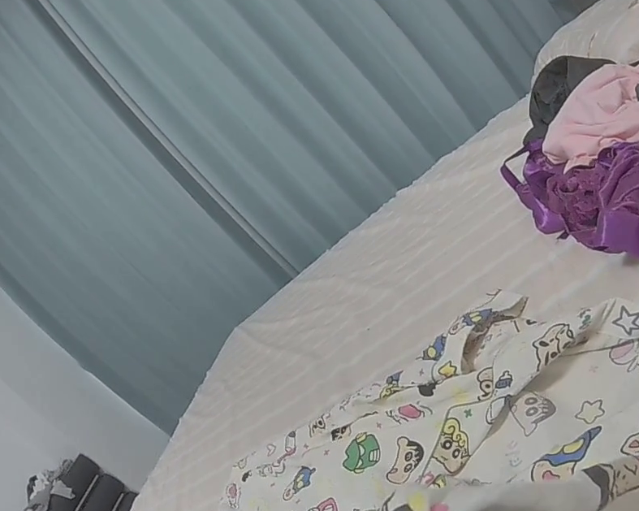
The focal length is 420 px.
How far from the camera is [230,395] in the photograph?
42.26 inches

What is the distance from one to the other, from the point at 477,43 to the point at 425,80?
244 millimetres

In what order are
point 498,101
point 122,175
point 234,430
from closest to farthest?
1. point 234,430
2. point 498,101
3. point 122,175

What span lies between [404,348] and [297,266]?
1421 mm

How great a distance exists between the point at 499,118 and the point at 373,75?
572mm

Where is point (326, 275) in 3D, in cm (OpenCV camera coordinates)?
(2.0, 5.9, 124.2)

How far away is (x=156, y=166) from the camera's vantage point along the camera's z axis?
1.902m

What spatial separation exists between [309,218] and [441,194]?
3.000ft

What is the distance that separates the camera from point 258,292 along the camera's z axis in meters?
2.050

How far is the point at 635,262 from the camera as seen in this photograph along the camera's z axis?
0.323m

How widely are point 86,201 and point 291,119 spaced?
1.137m

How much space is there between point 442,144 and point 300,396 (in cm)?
124.1

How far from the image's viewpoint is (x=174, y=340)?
7.498ft

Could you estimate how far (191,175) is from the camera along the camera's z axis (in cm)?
188.5

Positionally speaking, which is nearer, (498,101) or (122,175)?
(498,101)

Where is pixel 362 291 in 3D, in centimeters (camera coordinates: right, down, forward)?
(8.9, 7.5, 88.5)

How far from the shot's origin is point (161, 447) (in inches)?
100.34

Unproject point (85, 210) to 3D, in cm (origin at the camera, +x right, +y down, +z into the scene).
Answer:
(-118.8, -23.5, 207.2)

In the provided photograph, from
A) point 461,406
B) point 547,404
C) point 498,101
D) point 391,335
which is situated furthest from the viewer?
point 498,101

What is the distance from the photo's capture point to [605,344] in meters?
0.284

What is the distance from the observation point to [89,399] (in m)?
2.441

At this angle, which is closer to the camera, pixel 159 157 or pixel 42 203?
pixel 159 157

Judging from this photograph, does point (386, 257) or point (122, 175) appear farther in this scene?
point (122, 175)
